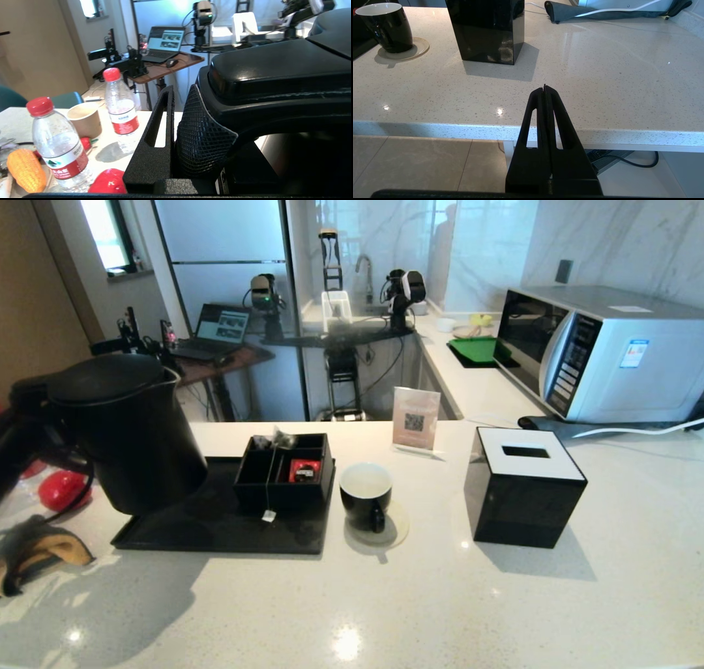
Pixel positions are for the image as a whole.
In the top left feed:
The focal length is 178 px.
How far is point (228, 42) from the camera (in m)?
1.44
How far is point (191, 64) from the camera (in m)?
1.16
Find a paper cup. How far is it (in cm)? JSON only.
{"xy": [85, 119], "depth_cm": 44.3}
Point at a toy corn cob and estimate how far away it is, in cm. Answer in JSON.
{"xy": [26, 169], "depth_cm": 37.2}
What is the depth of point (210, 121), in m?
0.06
